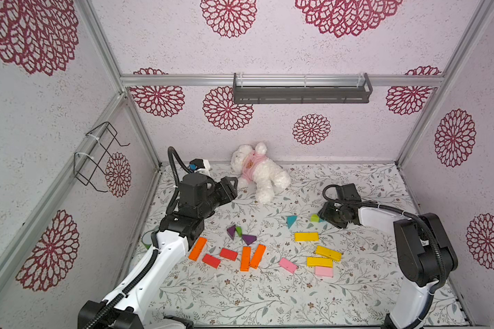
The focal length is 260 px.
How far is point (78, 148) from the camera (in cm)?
76.2
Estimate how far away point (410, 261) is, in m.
0.53
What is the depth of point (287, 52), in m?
0.89
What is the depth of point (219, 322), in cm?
79.7
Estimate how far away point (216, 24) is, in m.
0.82
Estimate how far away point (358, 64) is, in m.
0.92
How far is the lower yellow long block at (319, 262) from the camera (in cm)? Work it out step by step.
Physical span ≈ 9.3 cm
Edge pixels: (306, 261), (332, 263)
Span in pixels = √((332 − 306)² + (263 − 261)²) = 26 px
Distance from the camera = focal length × physical span / span in pixels = 260 × 9.3 / 26 = 93.0 cm
